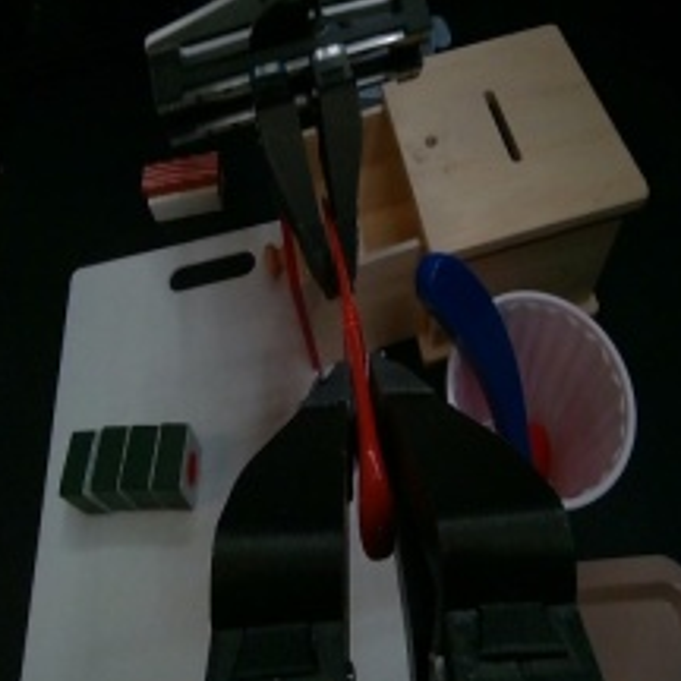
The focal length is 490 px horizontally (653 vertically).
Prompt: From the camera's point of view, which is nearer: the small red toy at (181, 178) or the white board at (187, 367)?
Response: The white board.

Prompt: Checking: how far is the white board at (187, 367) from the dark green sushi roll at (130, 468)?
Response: ~8.5cm.

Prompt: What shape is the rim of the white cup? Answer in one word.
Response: Round

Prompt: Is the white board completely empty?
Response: No, there are green and white pieces on it.

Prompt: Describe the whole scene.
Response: Two dark grippers, one at the bottom and one at the top, meet around a thin red object above a dark surface. A white board with a row of green and white toy pieces lies on the left, and a red and white piece sits beyond it. On the right are a wooden box with a slot in its top and a pale cup with a blue handle sticking out.

